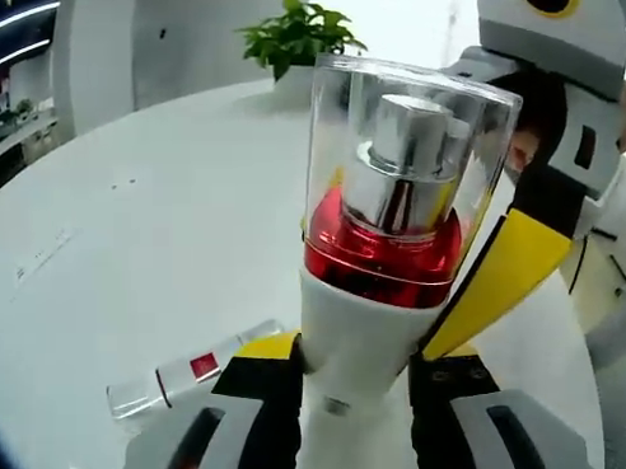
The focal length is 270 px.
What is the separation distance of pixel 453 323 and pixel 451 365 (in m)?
0.025

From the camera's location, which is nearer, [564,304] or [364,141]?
[364,141]

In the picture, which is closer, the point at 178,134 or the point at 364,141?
the point at 364,141

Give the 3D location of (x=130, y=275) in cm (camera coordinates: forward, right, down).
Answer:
(20.3, -16.8, 3.9)

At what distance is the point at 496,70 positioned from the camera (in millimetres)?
84

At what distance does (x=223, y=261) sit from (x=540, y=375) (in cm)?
28.3

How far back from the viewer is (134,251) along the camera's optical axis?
0.744 ft

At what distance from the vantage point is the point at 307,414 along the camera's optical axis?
13.1 centimetres

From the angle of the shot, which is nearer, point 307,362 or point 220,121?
point 307,362

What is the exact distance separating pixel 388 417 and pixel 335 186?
0.143 metres

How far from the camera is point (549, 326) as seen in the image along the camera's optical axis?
16.6 centimetres

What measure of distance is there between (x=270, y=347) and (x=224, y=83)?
8.588 feet

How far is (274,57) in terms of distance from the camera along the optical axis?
639 millimetres

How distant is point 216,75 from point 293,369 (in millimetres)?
2673

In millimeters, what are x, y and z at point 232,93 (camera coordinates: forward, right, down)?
(957, -346, -564)

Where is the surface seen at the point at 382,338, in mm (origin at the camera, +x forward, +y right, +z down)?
(70, 19, 30)

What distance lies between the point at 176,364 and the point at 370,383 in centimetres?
10.4

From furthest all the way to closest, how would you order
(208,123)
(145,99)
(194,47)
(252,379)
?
(145,99) → (194,47) → (208,123) → (252,379)

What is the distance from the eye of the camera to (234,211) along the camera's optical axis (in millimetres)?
289

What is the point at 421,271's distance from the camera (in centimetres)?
5.9

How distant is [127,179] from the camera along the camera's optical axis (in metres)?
0.341

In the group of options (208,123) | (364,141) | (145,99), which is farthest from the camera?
(145,99)

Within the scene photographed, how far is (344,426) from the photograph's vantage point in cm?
12.5
